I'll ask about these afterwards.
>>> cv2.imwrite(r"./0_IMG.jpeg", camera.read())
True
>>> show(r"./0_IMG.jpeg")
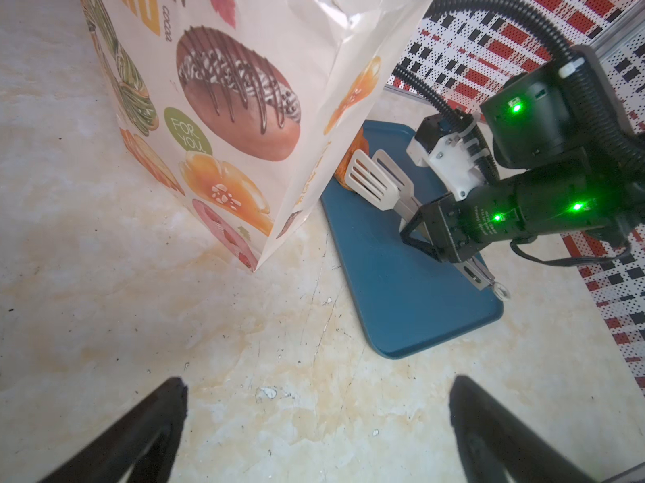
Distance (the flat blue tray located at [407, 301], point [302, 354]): 17 cm
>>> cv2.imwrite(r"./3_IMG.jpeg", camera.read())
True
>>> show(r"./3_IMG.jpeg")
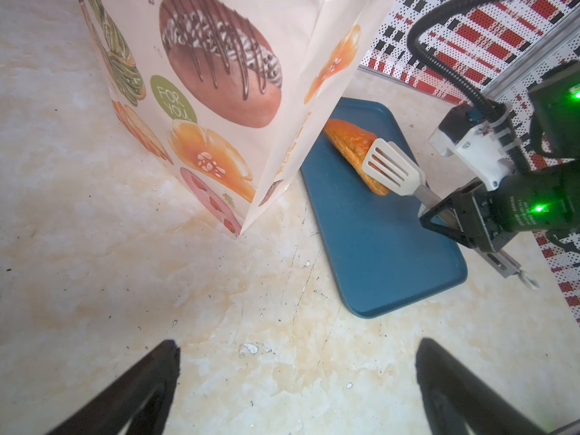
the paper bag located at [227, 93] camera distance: 15 cm
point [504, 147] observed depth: 25 cm
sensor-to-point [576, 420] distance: 39 cm
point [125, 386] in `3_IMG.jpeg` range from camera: 7 cm
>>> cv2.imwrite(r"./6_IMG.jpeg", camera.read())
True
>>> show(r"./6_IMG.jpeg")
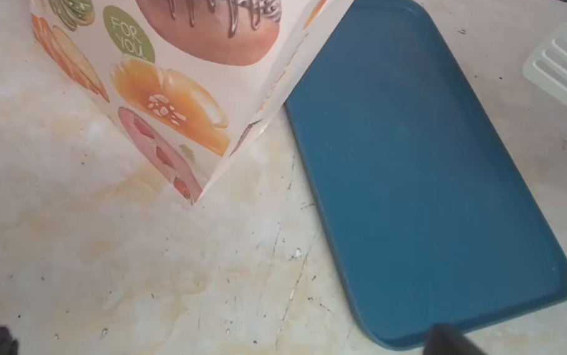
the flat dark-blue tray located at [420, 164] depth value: 48 cm
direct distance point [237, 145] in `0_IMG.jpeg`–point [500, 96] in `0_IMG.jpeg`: 20 cm
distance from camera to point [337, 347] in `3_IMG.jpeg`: 30 cm
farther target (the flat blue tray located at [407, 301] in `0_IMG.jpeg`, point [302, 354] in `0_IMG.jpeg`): the flat blue tray located at [407, 301] in `0_IMG.jpeg`
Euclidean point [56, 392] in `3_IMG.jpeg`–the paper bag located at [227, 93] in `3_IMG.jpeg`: 26 cm
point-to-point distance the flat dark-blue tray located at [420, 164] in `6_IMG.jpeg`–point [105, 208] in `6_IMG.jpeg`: 33 cm
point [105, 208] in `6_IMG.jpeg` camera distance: 33 cm
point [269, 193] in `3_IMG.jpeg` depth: 30 cm
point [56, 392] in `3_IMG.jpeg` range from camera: 21 cm
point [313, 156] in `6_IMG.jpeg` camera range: 43 cm
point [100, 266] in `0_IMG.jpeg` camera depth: 26 cm
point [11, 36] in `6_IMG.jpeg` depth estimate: 34 cm
